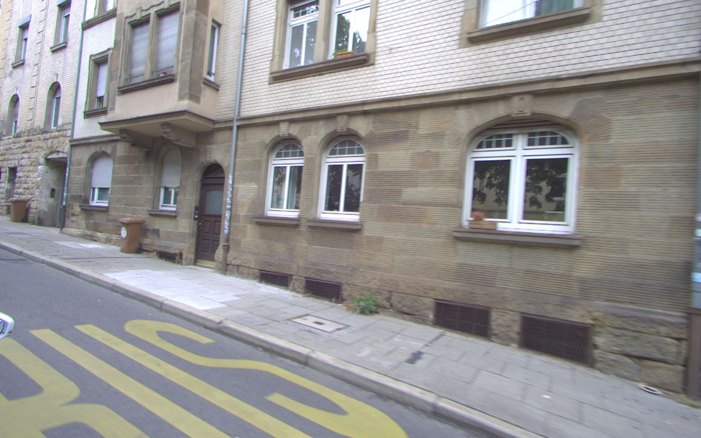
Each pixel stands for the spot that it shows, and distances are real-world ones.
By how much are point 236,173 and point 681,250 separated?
8088mm

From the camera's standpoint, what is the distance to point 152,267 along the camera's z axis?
8512mm

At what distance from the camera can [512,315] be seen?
5302 millimetres

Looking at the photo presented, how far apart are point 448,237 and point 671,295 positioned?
288 cm

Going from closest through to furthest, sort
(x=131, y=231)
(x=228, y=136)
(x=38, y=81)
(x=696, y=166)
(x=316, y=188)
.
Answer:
(x=696, y=166), (x=316, y=188), (x=228, y=136), (x=131, y=231), (x=38, y=81)

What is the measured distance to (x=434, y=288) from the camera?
19.3 feet

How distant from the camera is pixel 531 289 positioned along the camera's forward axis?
5.26m

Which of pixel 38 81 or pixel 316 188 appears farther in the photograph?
pixel 38 81

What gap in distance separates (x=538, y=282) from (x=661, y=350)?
153 cm

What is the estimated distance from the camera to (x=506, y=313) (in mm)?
5337

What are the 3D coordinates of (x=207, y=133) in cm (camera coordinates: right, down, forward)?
(-366, -232, 914)

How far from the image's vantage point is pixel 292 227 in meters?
7.55

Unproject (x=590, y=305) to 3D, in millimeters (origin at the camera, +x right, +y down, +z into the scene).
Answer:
(3213, 1000, 4865)

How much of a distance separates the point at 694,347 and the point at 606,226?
5.32 feet

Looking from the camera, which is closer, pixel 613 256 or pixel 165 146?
pixel 613 256

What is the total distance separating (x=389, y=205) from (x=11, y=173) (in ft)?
61.7

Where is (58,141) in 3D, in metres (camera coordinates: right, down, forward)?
(-11.19, -3.22, 13.73)

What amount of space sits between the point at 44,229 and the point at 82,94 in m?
5.18

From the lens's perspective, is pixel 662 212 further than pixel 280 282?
No

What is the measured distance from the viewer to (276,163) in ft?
26.9

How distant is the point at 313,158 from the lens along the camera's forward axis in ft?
24.3

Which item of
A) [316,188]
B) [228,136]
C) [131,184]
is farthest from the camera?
[131,184]

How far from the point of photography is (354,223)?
6.72 meters
